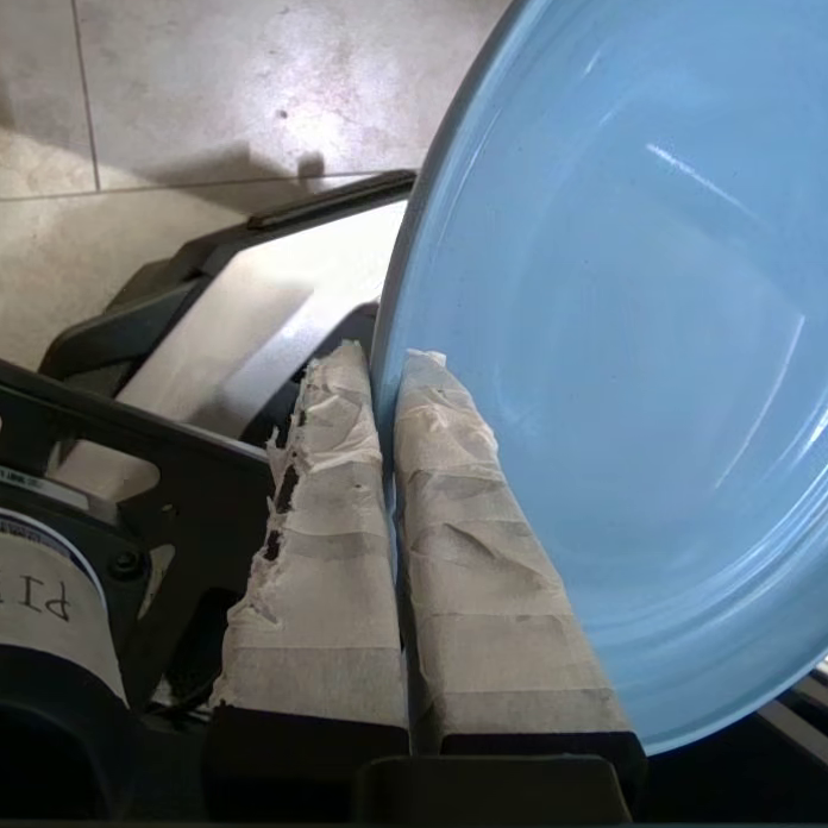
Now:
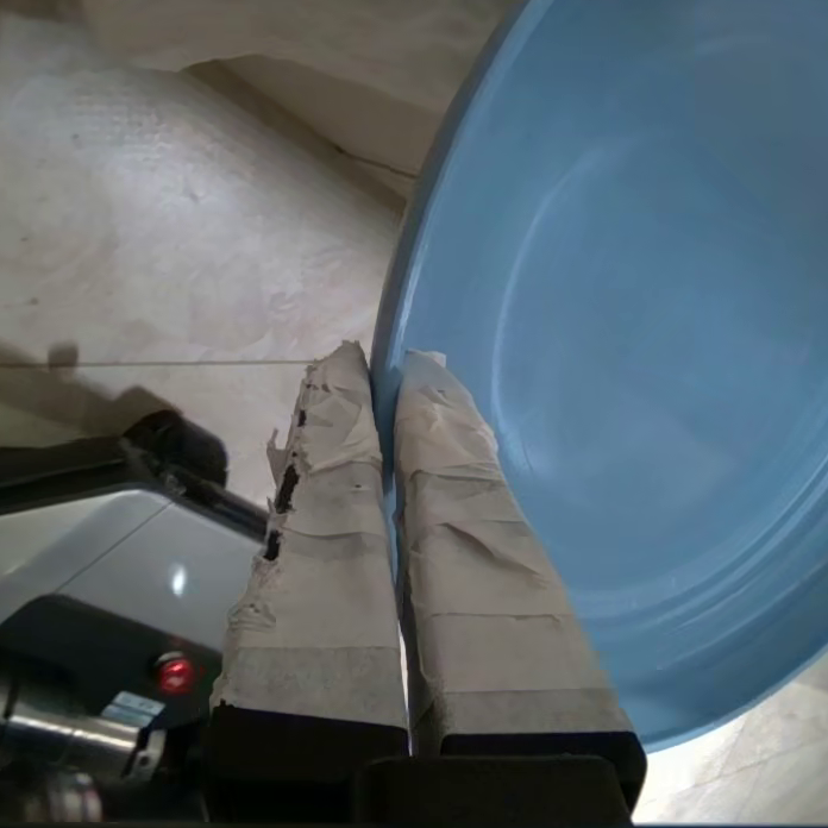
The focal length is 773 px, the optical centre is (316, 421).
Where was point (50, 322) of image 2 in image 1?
[298, 134]
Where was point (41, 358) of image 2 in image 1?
[292, 171]
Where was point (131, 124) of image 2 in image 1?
out of view
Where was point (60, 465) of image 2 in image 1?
[362, 189]
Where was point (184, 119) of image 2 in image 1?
out of view
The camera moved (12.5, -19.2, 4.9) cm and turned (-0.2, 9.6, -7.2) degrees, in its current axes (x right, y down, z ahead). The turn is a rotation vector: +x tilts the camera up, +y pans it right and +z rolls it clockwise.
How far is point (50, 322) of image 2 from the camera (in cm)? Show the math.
Match in image 1: (298, 134)
Lens distortion: small
With the camera's turn undone = (298, 134) rotated by (0.2, -9.6, 7.2) degrees = (204, 119)
Parallax in y = 119 - 322 = -203 px
Pixels from centre = 119 - 421 = -302 px
Depth = (focal length × move down - pixels from centre × move ahead) / parallax = (773 × (-19.2) - (-302) × 4.9) / (-203) = (-14841.6 - (-1479.8)) / (-203) = -13361.8 / (-203) = 65.8 cm
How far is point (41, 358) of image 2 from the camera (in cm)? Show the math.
Match in image 1: (292, 171)
Lens distortion: small
With the camera's turn undone = (292, 171) rotated by (0.2, -9.6, 7.2) degrees = (193, 155)
Parallax in y = 155 - 358 = -203 px
Pixels from centre = 155 - 421 = -266 px
Depth = (focal length × move down - pixels from centre × move ahead) / parallax = (773 × (-19.2) - (-266) × 4.9) / (-203) = (-14841.6 - (-1303.4)) / (-203) = -13538.2 / (-203) = 66.7 cm
